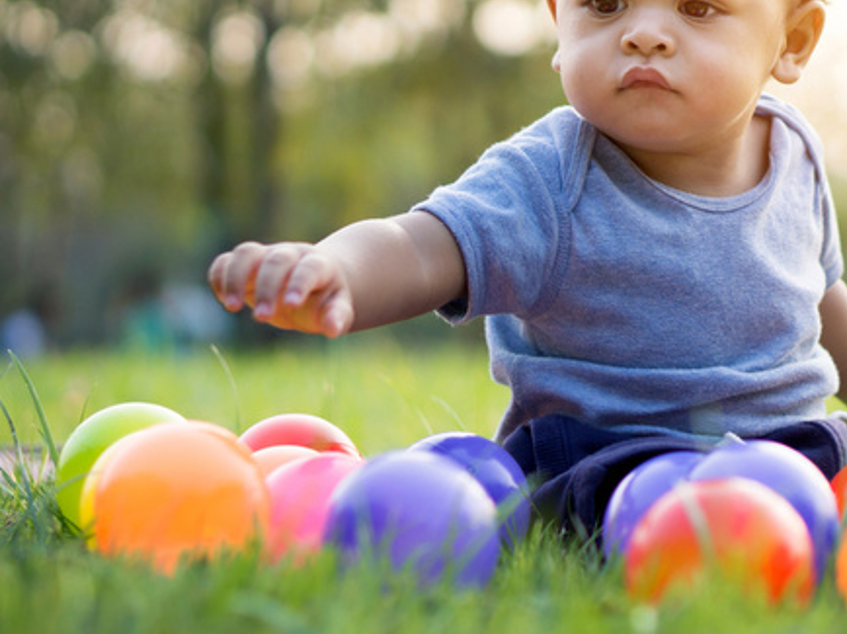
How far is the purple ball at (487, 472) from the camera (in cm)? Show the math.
Opposite edges: (430, 435), (525, 534)
Actual span ~ 5.3 cm
Apparent span = sqrt((525 - 430)**2 + (534 - 435)**2) = 137 px
Focal length ~ 2270 px
Depth = focal length * actual span / apparent span = 2270 * 5.3 / 137 = 87.8 cm
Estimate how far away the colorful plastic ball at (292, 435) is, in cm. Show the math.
Opposite edges: (239, 437), (352, 441)
Actual span ~ 5.0 cm
Apparent span = sqrt((352 - 239)**2 + (441 - 437)**2) = 113 px
Depth = focal length * actual span / apparent span = 2270 * 5.0 / 113 = 100.4 cm
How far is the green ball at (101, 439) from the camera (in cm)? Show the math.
Opposite edges: (166, 407), (65, 519)
Actual span ~ 6.2 cm
Apparent span = sqrt((166 - 65)**2 + (519 - 407)**2) = 151 px
Depth = focal length * actual span / apparent span = 2270 * 6.2 / 151 = 93.2 cm
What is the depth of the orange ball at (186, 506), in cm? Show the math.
Opposite edges: (81, 501), (269, 501)
Actual span ~ 6.6 cm
Apparent span = 269 - 81 = 188 px
Depth = focal length * actual span / apparent span = 2270 * 6.6 / 188 = 79.7 cm
